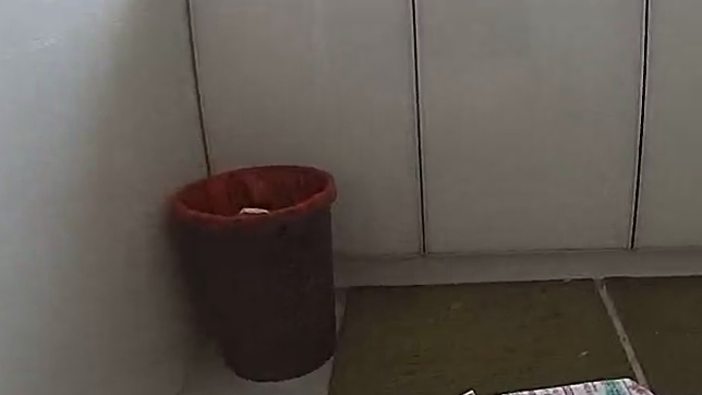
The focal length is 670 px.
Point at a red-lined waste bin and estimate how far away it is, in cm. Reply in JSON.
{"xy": [254, 229], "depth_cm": 95.5}
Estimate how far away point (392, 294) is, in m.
1.330
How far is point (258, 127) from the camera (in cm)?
117.8
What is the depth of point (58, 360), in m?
0.683
